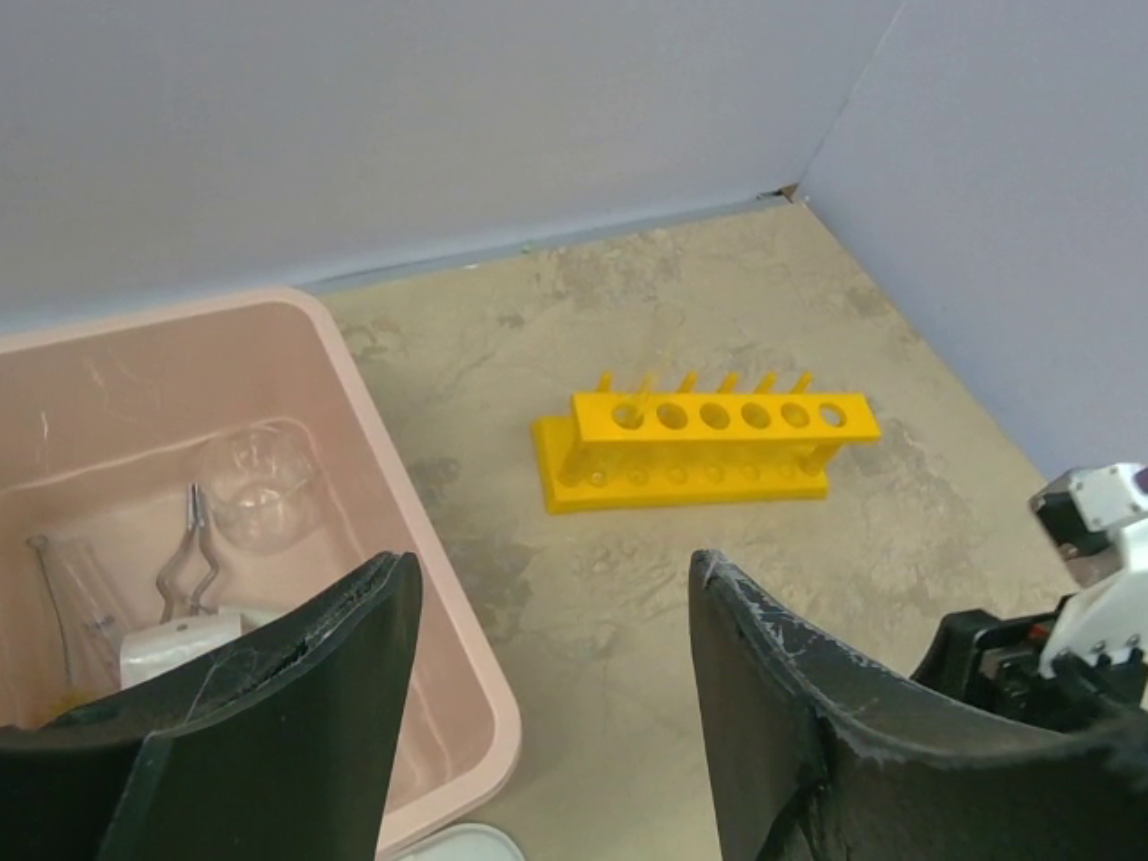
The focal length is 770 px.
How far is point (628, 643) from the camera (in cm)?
51.7
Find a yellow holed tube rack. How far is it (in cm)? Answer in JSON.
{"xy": [684, 447], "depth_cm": 52.0}
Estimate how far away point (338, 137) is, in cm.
54.0
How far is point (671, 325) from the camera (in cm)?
69.7
